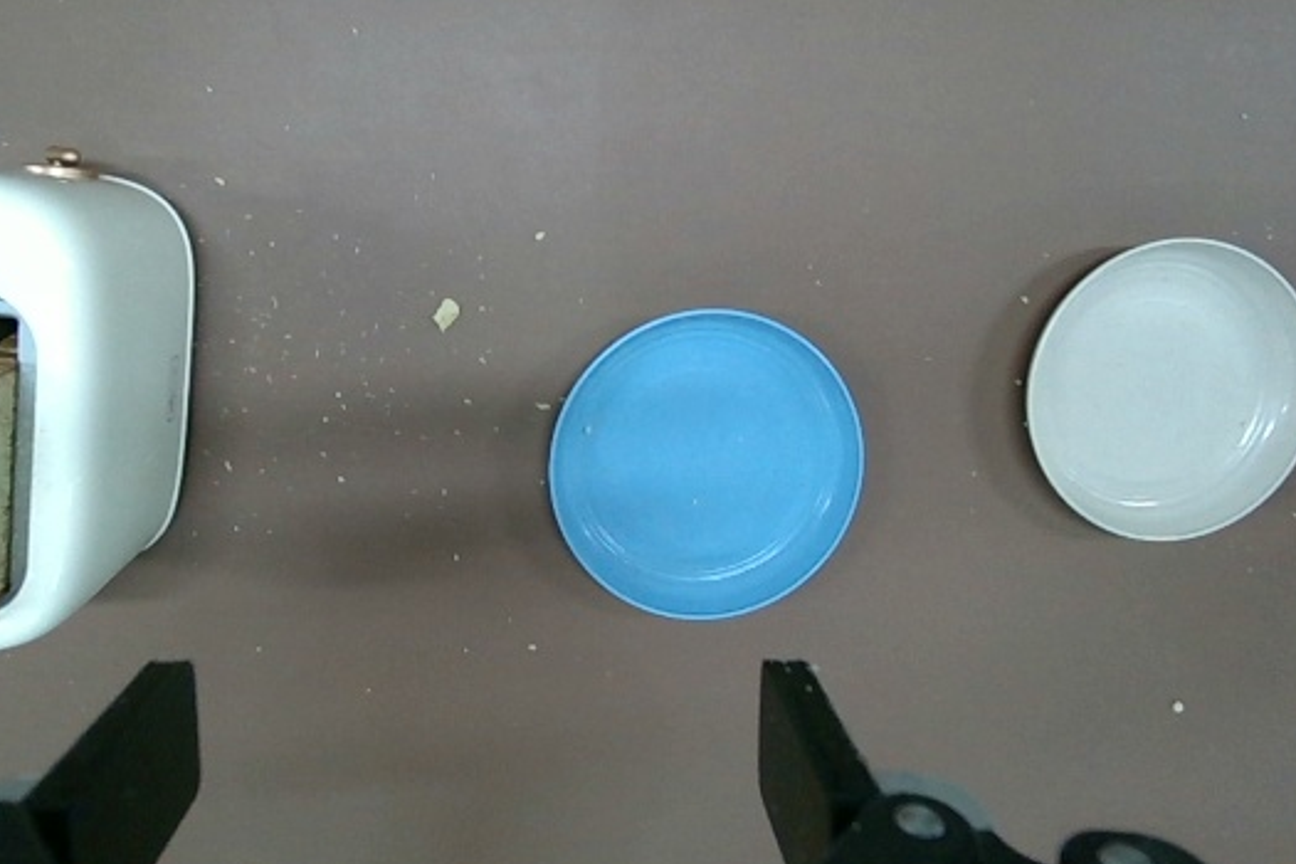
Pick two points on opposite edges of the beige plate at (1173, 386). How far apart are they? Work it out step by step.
Actual size ≈ 19.6 cm
Opposite edges: (1173, 240), (1173, 539)
Apparent size = 539 - 240 = 299 px
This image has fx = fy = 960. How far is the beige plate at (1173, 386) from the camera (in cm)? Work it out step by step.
Distance = focal length · actual size / apparent size = 960 · 19.6 / 299 = 62.9 cm
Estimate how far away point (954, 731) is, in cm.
65.0
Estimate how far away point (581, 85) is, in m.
0.584
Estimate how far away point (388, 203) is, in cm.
58.4
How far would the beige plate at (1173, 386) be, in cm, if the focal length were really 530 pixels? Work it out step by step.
Distance = focal length · actual size / apparent size = 530 · 19.6 / 299 = 34.7 cm
